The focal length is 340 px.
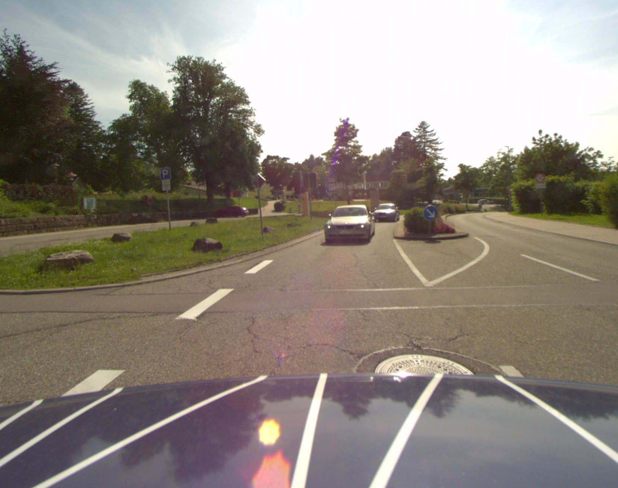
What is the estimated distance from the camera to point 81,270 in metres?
8.14

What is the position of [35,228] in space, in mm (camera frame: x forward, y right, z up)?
(18815, -14428, 931)

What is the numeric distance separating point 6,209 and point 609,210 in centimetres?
2999

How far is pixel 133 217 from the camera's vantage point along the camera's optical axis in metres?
28.9

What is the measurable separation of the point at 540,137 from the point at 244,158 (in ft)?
116

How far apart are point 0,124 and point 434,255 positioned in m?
62.5

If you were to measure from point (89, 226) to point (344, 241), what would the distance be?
64.1 ft

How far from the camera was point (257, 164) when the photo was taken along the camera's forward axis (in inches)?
1928

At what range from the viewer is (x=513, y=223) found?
20.5 meters

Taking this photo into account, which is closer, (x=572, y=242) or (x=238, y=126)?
(x=572, y=242)

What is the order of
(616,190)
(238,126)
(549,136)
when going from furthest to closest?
(238,126) > (549,136) > (616,190)

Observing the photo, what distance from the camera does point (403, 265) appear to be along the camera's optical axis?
8.53 metres

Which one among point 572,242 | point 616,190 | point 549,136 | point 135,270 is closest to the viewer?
point 135,270

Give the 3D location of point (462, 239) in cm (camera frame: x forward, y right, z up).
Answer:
(1293, 592, 21)

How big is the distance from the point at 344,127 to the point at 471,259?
95.7 feet

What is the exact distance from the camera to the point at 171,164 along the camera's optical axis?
4137 centimetres

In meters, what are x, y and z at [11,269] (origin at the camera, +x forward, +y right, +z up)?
(8.36, -6.87, -0.53)

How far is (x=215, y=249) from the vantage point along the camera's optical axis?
10.4 metres

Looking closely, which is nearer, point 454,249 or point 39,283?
point 39,283

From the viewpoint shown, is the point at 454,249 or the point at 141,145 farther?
the point at 141,145

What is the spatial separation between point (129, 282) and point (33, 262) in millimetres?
3843

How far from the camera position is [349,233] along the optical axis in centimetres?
1340

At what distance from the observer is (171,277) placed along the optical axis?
800cm
